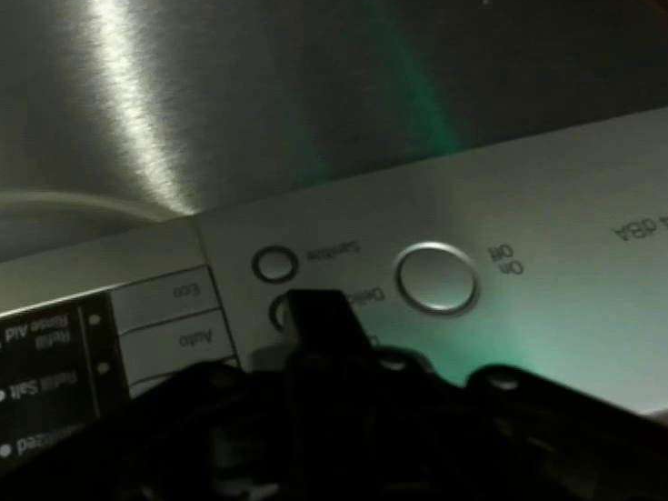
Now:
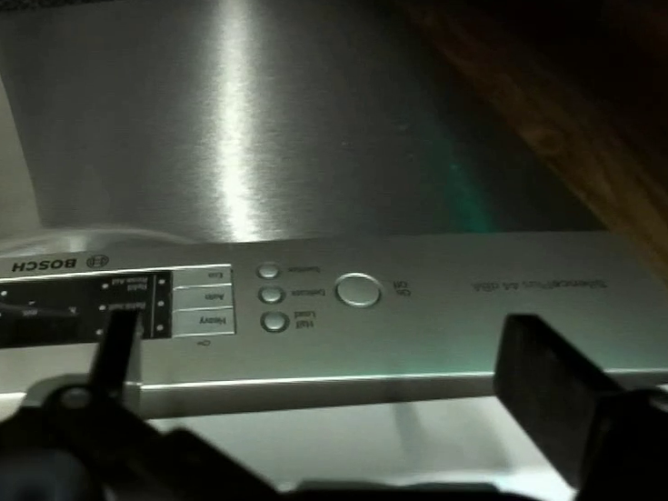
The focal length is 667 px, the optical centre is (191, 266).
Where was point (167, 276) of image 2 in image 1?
[102, 307]
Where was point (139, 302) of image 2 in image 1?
[64, 372]
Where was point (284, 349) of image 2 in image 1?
hidden
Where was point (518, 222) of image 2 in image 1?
[619, 87]
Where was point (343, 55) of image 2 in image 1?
out of view
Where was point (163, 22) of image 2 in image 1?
out of view
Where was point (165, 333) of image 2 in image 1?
hidden
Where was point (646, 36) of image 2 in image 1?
out of view
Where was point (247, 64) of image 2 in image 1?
out of view
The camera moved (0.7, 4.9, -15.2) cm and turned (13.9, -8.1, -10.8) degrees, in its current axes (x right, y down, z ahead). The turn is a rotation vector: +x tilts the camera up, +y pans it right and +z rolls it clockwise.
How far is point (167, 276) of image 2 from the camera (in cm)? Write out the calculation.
Same point in image 1: (102, 307)
Lens distortion: small
Without the rotation = (102, 307) rotated by (-13.9, 8.1, 10.8) degrees = (173, 464)
Shift in y = 464 - 276 = 188 px
Pixels from centre = 464 - 266 = 198 px
Depth = (focal length × move down - pixels from centre × move ahead) / shift = (667 × 4.9 - 198 × (-15.2)) / 188 = (3268.3 - (-3009.6)) / 188 = 6277.9 / 188 = 33.4 cm
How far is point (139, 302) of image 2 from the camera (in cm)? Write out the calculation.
Same point in image 1: (64, 372)
Lens distortion: small
Without the rotation = (64, 372) rotated by (-13.9, 8.1, 10.8) degrees = (120, 525)
Shift in y = 525 - 302 = 223 px
Pixels from centre = 525 - 266 = 259 px
Depth = (focal length × move down - pixels from centre × move ahead) / shift = (667 × 4.9 - 259 × (-15.2)) / 223 = (3268.3 - (-3936.8)) / 223 = 7205.1 / 223 = 32.3 cm
